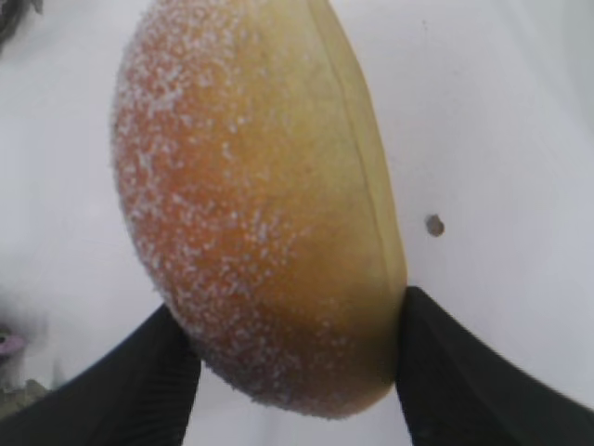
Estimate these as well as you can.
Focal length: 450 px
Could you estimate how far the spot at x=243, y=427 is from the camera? 5.8 in.
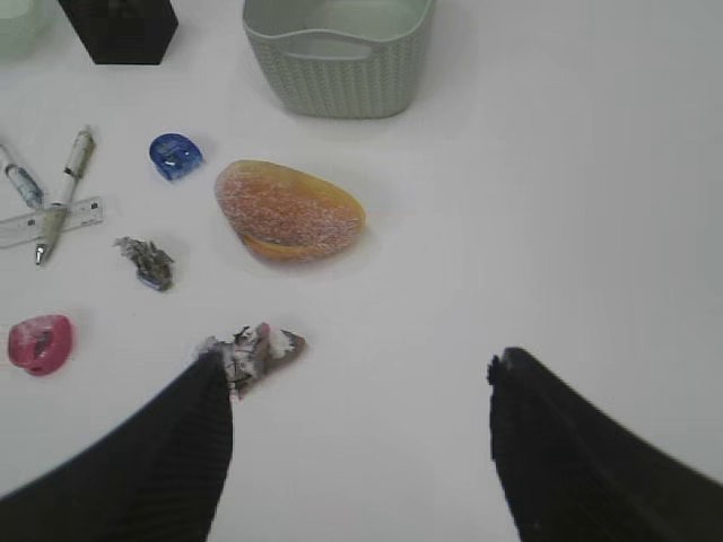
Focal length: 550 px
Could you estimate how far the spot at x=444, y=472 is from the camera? 13.1 in.
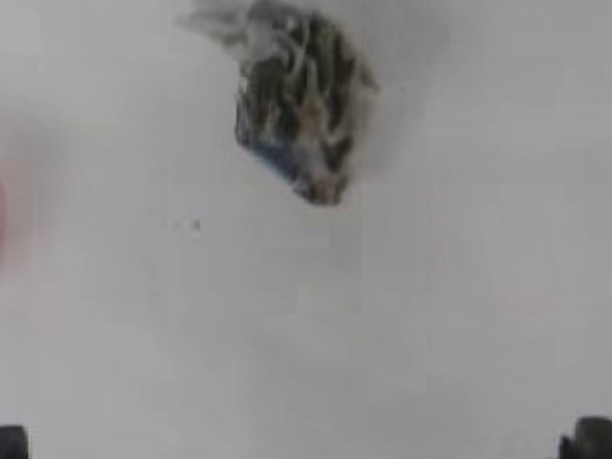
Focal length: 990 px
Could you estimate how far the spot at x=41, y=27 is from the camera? 7.8 in.
